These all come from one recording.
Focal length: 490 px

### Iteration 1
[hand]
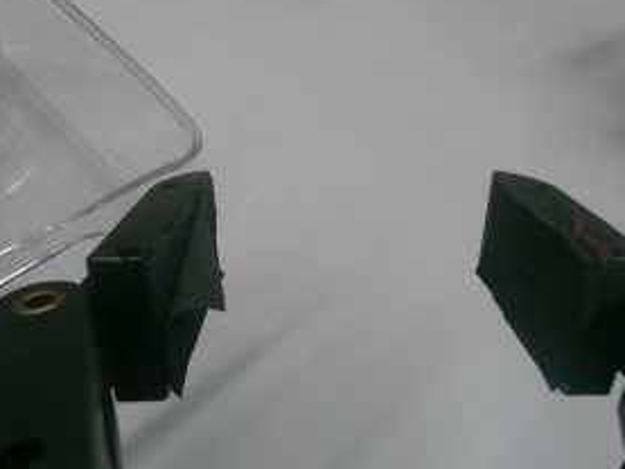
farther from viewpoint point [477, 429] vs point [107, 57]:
point [107, 57]
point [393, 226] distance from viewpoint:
240 mm
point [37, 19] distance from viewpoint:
277 mm
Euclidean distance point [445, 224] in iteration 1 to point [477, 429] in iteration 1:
100 mm
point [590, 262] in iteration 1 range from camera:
79 mm

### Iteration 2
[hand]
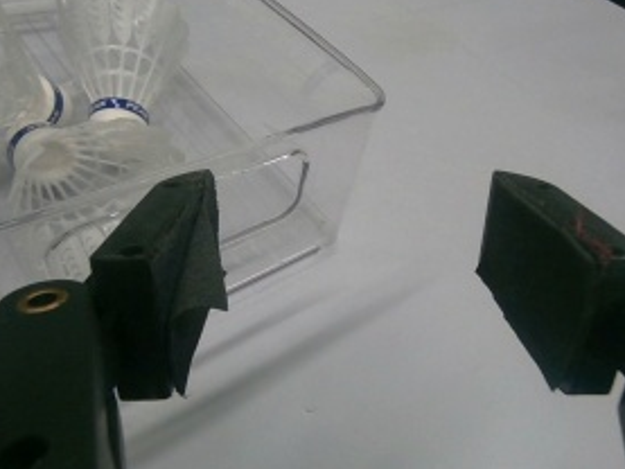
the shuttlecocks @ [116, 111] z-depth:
219 mm
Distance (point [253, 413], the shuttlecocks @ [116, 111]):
143 mm
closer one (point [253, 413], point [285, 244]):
point [253, 413]
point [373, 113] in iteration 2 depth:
176 mm
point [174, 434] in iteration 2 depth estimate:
162 mm

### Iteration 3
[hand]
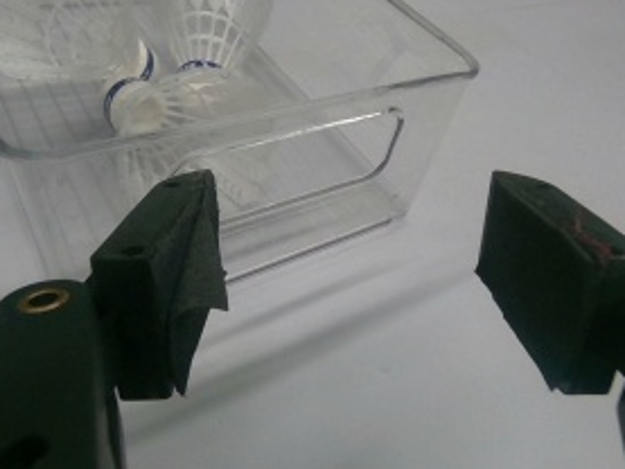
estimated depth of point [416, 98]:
169 mm
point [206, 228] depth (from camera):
99 mm
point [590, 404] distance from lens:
184 mm
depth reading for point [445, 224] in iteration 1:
247 mm
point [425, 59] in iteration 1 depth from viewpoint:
323 mm
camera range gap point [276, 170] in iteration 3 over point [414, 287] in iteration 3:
32 mm
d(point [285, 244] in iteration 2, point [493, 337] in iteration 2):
102 mm
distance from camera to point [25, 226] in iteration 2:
117 mm
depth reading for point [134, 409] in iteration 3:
150 mm
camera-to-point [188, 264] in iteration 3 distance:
90 mm
